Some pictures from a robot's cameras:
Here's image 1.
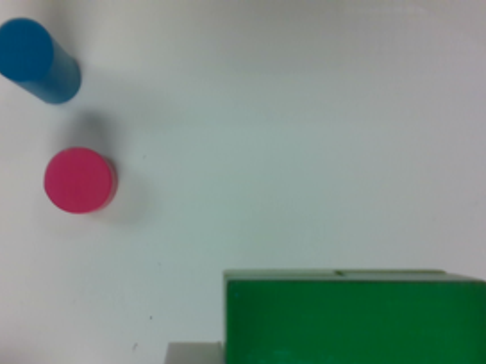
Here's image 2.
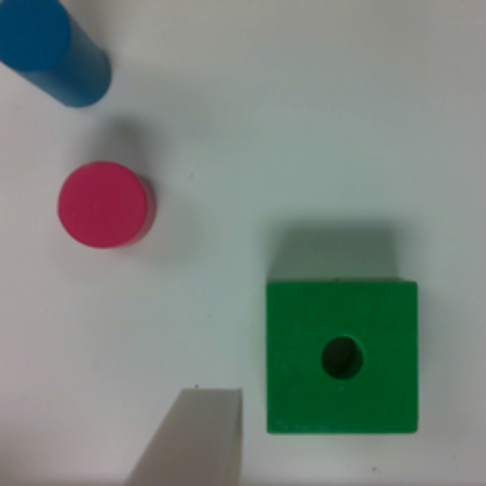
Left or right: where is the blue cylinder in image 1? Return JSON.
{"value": "left"}
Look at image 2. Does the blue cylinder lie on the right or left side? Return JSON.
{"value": "left"}
